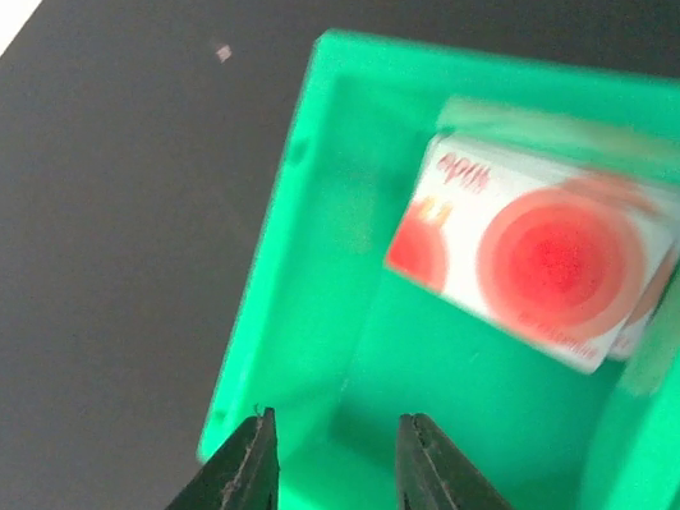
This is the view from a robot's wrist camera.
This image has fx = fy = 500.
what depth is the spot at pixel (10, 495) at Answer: 35.8 centimeters
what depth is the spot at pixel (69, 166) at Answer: 32.8 centimeters
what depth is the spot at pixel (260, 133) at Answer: 25.4 centimeters
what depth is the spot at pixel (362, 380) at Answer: 22.3 centimeters
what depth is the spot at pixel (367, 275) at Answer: 20.6 centimeters
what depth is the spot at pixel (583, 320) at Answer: 17.5 centimeters
